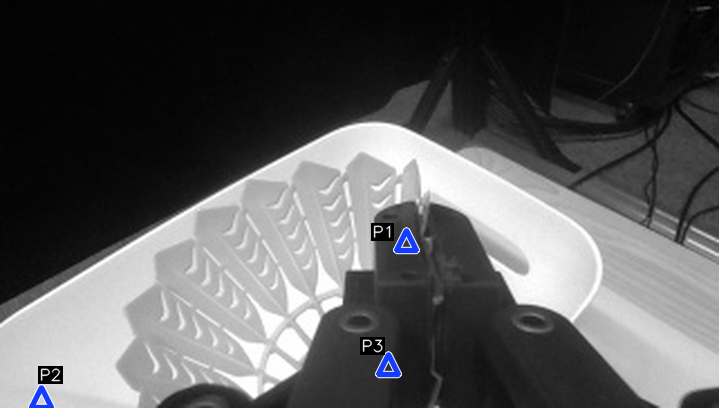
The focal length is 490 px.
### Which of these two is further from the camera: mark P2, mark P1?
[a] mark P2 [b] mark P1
[a]

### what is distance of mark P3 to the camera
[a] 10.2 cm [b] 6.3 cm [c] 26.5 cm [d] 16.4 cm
[b]

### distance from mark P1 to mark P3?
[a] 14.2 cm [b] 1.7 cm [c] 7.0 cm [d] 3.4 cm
[d]

